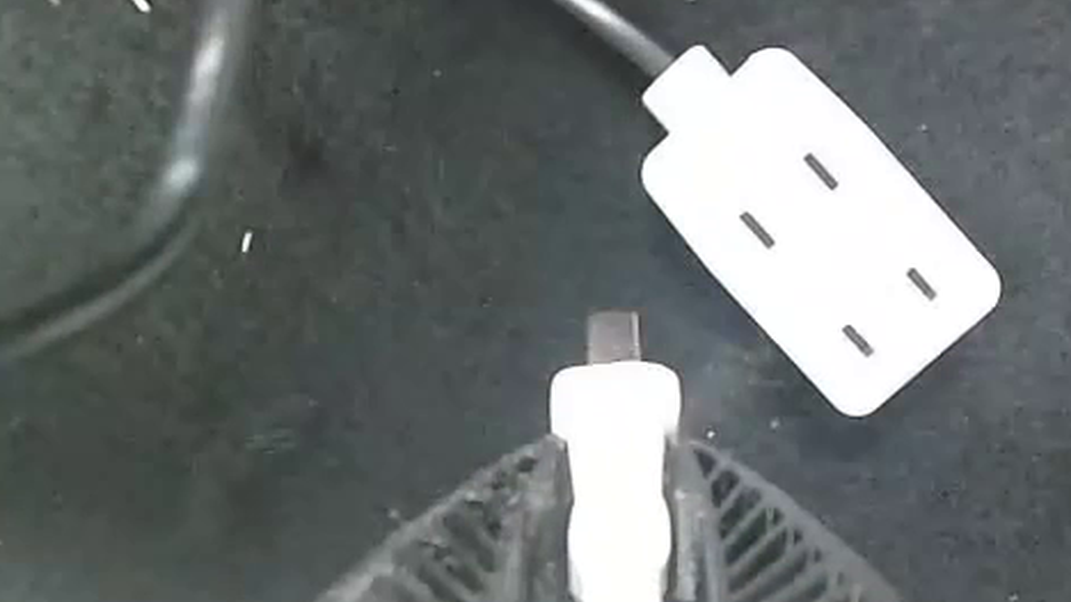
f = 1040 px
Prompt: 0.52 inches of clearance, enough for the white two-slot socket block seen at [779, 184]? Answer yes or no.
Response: No

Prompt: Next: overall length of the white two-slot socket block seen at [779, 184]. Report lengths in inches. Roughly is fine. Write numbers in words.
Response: Two inches

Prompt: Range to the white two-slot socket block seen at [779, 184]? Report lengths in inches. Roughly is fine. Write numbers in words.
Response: Six inches

